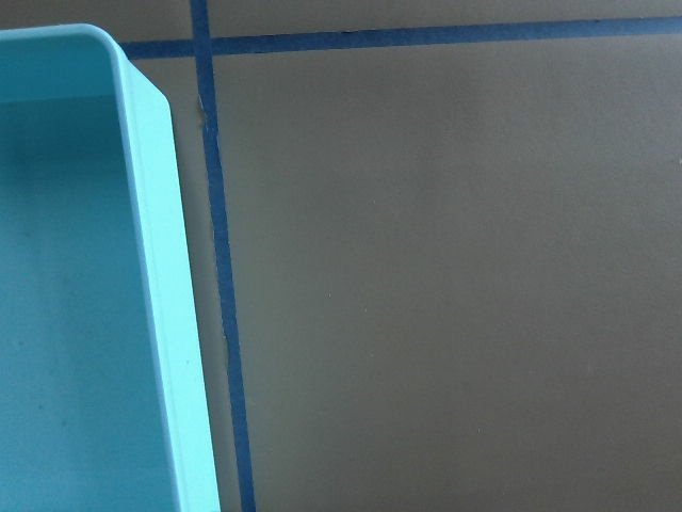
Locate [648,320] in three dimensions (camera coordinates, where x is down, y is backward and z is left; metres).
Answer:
(0.046, -0.345, -0.215)

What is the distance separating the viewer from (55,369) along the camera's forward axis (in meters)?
0.32

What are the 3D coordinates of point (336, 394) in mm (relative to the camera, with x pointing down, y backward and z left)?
(97, -341, 4)

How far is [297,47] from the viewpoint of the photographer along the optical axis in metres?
0.30

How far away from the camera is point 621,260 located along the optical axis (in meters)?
0.34

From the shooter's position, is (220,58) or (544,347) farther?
(544,347)

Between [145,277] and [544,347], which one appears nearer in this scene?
[145,277]

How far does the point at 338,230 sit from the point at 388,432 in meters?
0.15

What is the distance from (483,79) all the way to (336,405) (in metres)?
0.24

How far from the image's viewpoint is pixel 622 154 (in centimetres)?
32.5

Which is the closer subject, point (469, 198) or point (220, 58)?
point (220, 58)

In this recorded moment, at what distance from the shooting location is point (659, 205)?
0.33 meters

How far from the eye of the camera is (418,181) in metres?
0.32

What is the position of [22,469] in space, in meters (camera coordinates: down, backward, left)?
(0.147, -0.334, 0.218)

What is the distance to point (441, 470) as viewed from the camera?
354 mm

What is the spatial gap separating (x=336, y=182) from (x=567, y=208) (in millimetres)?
155

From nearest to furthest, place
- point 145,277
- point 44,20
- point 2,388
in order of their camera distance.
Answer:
point 145,277 < point 44,20 < point 2,388

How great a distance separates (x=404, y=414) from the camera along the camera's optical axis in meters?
0.35

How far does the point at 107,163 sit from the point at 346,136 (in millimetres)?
150

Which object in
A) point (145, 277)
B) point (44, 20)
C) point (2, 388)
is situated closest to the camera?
point (145, 277)

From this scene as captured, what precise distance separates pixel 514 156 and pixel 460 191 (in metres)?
0.04

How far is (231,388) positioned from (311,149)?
0.556 feet

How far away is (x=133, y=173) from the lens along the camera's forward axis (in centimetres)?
21.2
